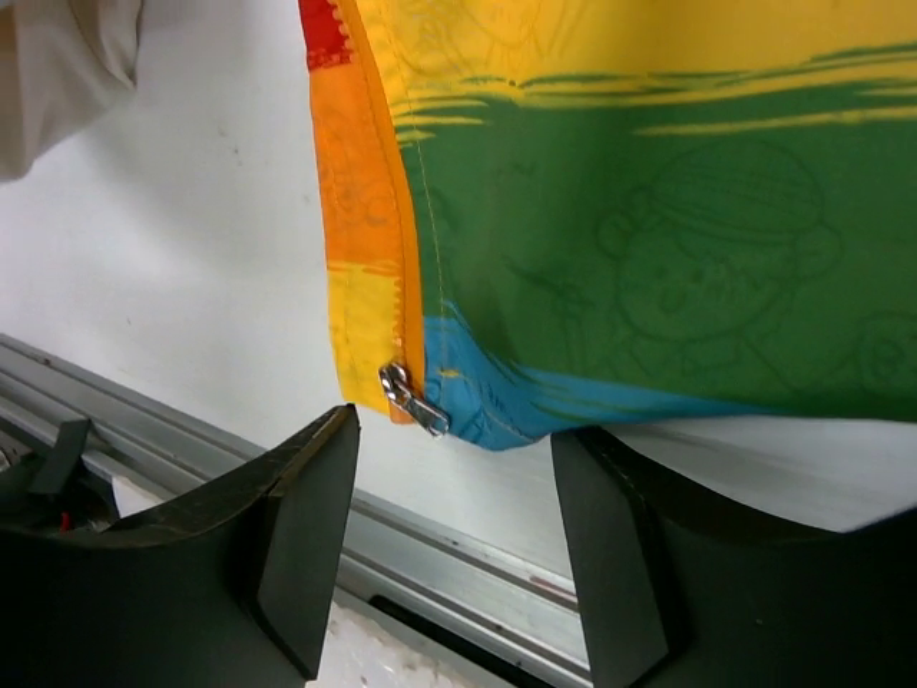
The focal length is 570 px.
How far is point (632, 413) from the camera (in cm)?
10.3
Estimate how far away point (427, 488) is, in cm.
19.0
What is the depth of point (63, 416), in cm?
40.8
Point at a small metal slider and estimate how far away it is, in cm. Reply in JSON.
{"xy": [427, 416], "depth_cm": 17.1}
